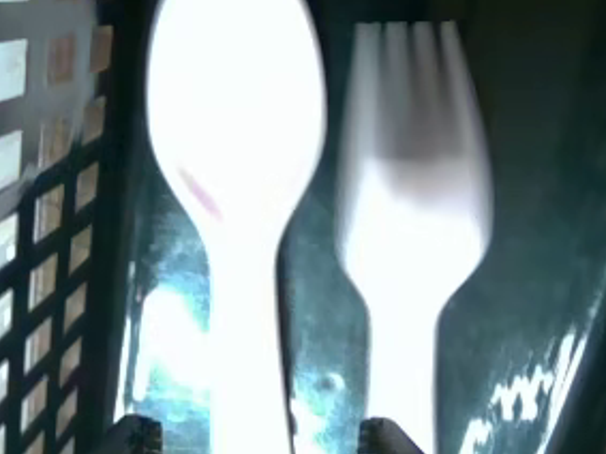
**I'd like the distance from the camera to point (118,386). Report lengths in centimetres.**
15.4 centimetres

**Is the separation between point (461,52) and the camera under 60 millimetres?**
no

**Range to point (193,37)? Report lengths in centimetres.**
11.5 centimetres

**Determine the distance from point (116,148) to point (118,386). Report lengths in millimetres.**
57 millimetres

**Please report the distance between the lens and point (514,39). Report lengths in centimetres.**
12.7 centimetres

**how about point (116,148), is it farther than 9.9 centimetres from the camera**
yes

